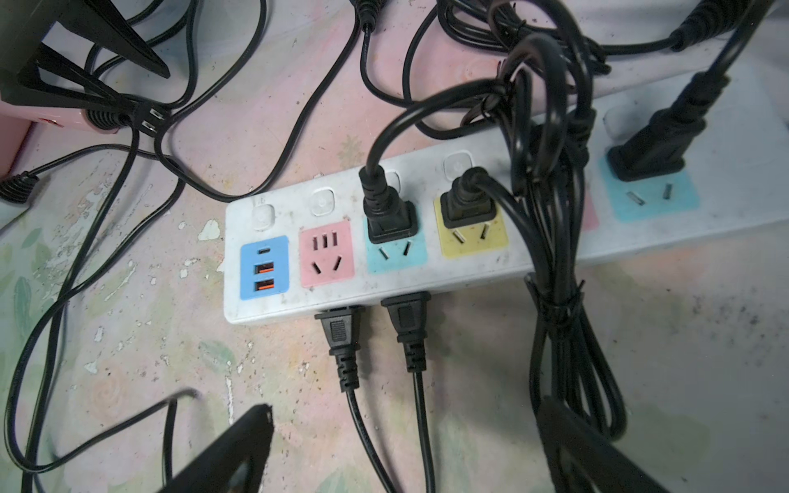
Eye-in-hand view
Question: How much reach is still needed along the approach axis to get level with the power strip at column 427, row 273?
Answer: 0.066 m

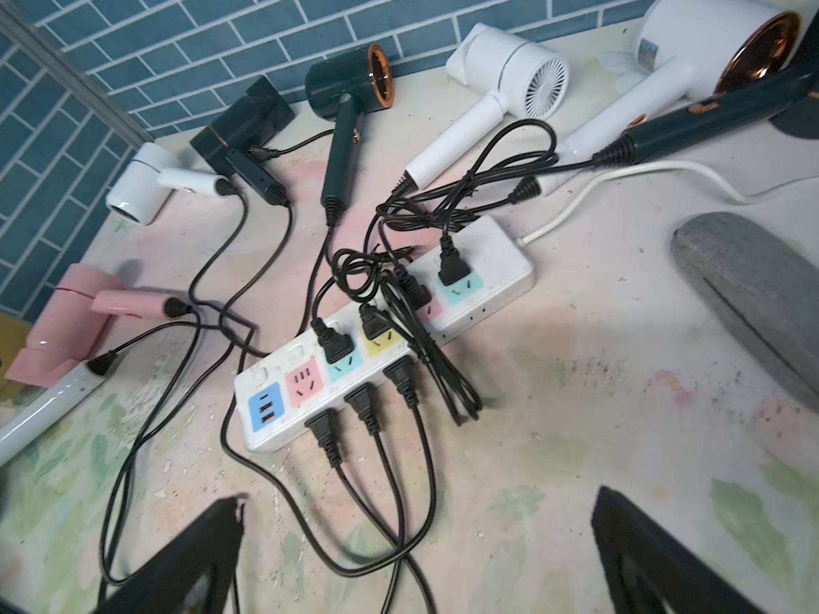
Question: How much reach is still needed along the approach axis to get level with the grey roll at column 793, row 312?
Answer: 0.143 m

